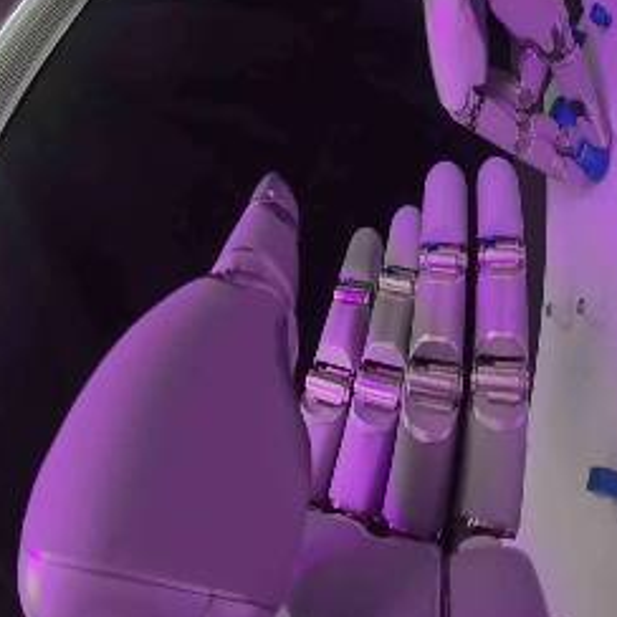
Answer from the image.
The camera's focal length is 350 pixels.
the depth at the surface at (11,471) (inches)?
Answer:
I'd say 22.7 inches.
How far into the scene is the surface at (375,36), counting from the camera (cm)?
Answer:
That's 73.0 centimeters.
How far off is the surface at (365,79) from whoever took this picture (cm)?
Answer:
The camera is 70.7 centimeters from the surface at (365,79).
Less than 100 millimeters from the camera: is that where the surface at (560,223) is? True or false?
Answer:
False.
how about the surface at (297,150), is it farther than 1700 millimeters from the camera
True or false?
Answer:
False.
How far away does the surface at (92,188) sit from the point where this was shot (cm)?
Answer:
That's 71.2 centimeters.
